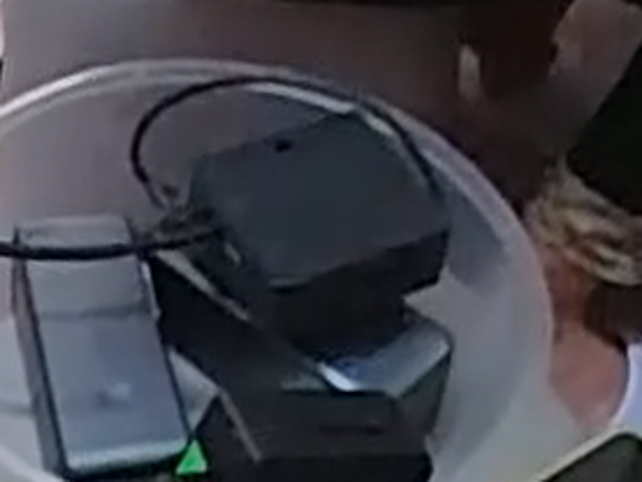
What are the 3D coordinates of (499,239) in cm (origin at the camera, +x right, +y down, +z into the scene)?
(6.8, -0.1, 67.4)

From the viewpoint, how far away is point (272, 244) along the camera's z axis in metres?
0.668

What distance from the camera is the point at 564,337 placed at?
42.02 inches

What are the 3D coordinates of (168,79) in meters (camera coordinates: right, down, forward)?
(-0.063, -0.067, 0.709)

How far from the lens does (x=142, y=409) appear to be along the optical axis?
62.5 centimetres

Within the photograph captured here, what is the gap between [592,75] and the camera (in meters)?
1.216

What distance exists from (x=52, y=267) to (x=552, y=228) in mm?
455

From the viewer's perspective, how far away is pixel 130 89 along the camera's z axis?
71.7 centimetres

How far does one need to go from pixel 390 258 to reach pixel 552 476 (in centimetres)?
11.0

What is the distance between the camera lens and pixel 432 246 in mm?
657

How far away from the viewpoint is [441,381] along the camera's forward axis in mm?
701

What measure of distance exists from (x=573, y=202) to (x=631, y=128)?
0.150m

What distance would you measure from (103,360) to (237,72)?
145 mm

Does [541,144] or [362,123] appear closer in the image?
[362,123]

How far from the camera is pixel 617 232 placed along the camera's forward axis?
3.329 ft

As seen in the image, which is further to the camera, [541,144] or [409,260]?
[541,144]

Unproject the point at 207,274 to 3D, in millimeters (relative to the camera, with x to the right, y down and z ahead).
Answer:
(-45, 13, 679)

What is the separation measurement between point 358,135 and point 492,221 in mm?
64

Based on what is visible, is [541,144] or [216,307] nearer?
[216,307]

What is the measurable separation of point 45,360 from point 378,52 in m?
0.503

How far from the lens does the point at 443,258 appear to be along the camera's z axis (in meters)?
0.664
